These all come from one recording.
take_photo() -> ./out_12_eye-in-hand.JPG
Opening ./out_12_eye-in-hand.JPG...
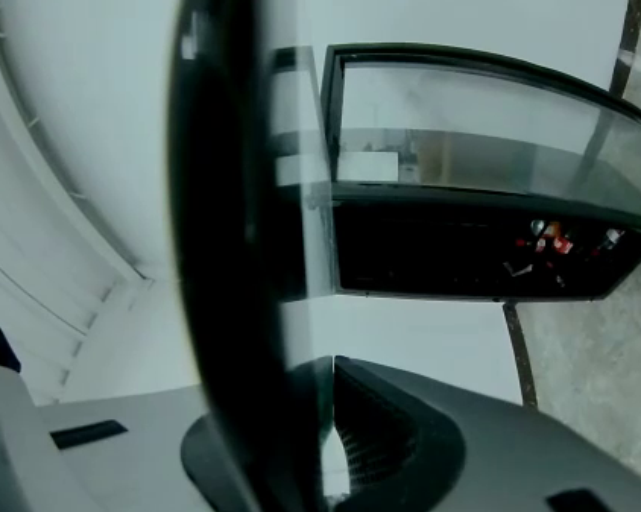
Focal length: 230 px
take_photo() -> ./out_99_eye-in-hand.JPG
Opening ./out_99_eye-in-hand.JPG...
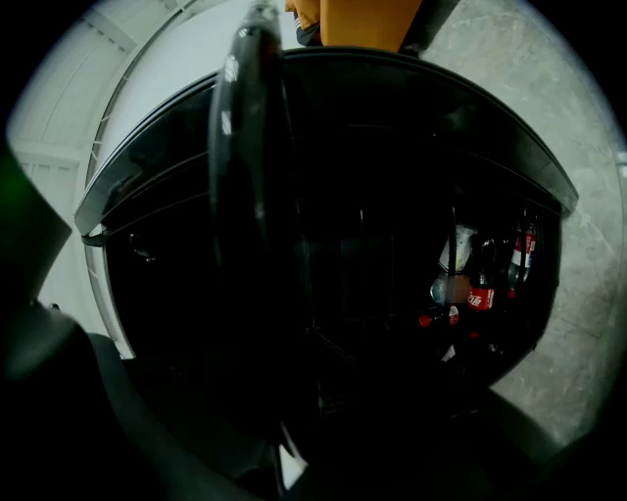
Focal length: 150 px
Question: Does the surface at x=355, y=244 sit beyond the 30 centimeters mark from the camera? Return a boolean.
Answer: true

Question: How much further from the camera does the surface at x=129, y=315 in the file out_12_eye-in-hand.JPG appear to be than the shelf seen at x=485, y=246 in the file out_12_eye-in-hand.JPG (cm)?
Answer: 85.0 centimeters

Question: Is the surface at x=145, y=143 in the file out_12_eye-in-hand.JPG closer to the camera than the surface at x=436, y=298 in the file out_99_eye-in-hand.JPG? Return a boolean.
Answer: false

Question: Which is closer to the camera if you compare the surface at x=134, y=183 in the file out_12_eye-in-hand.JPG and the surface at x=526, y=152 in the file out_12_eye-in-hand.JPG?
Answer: the surface at x=526, y=152 in the file out_12_eye-in-hand.JPG

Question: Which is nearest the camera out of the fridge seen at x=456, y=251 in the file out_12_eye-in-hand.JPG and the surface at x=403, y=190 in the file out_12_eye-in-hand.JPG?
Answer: the surface at x=403, y=190 in the file out_12_eye-in-hand.JPG

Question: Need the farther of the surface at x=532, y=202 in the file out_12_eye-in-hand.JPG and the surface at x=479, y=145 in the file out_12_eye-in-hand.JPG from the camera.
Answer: the surface at x=479, y=145 in the file out_12_eye-in-hand.JPG

